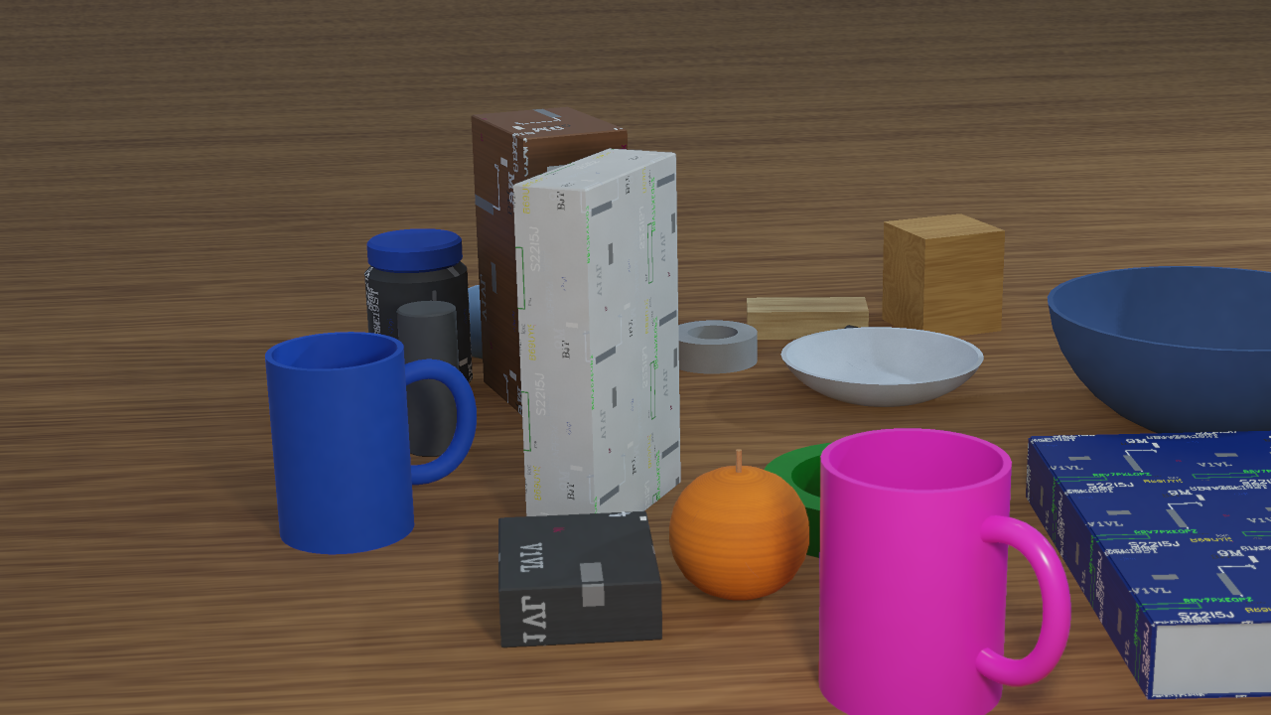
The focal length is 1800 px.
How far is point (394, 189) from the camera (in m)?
1.71
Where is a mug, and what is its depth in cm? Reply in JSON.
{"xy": [925, 576], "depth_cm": 66.7}
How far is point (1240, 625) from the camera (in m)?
0.70
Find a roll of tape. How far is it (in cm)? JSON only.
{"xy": [717, 347], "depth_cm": 112.1}
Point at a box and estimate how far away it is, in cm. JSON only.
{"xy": [599, 333], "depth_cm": 83.6}
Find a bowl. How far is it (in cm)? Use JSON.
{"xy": [882, 364], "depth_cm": 111.6}
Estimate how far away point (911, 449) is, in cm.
72.6
